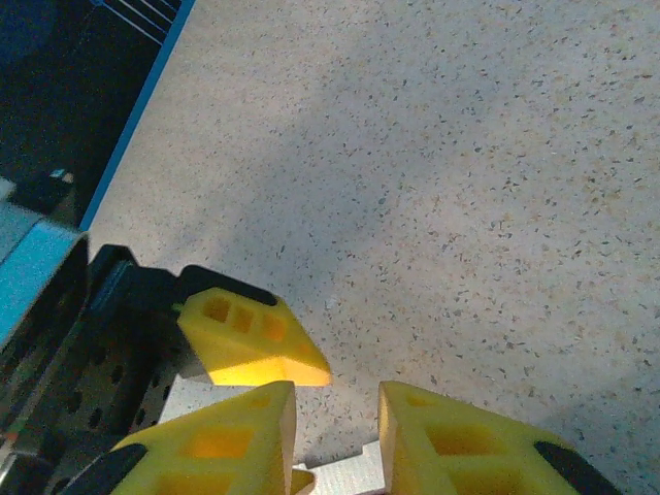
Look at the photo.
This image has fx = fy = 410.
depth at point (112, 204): 53.6 centimeters
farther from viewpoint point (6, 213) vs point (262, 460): Point (6, 213)
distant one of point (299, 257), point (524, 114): Point (299, 257)
